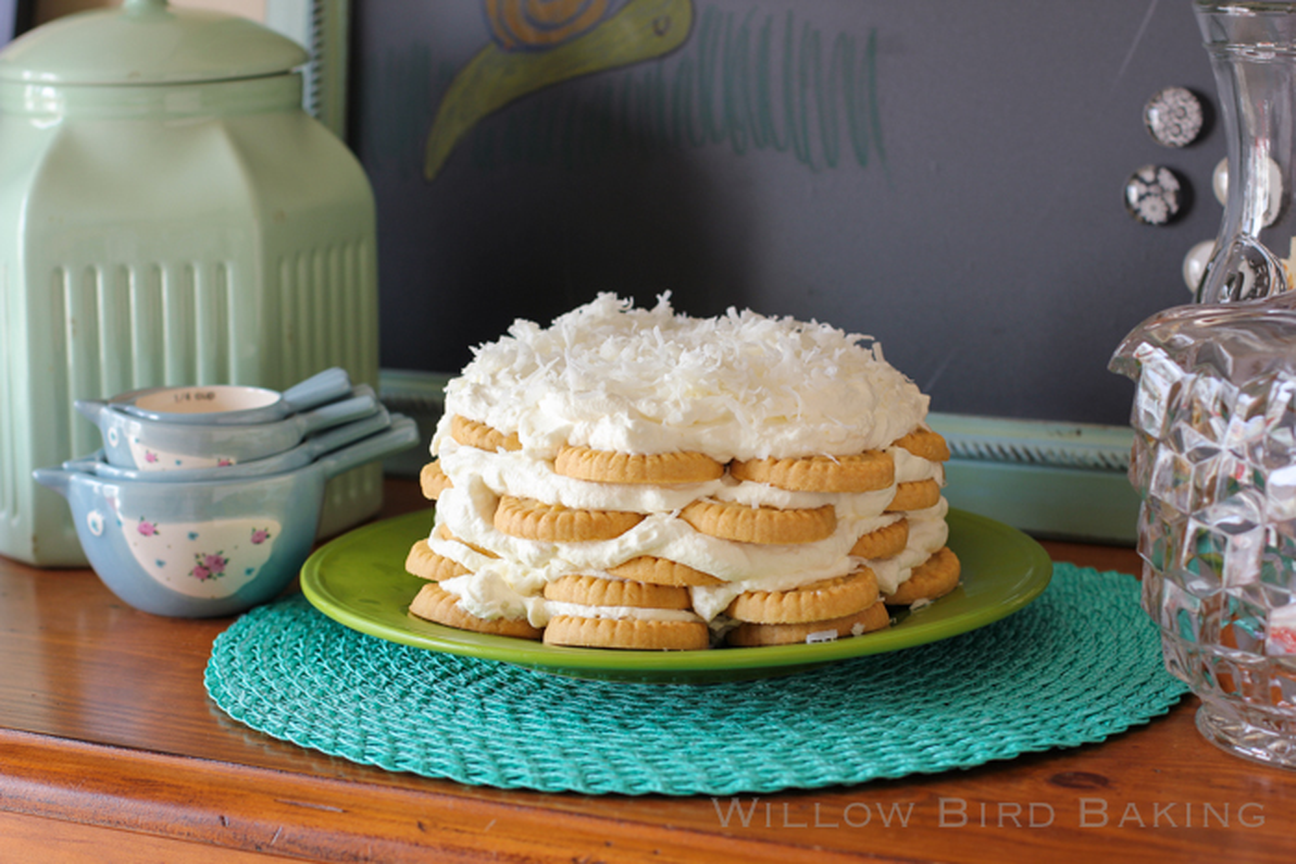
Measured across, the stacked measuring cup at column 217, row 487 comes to 9.5 centimetres.
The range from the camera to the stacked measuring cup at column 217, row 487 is 83.4 centimetres.
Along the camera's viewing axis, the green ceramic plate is 80.8 centimetres out.
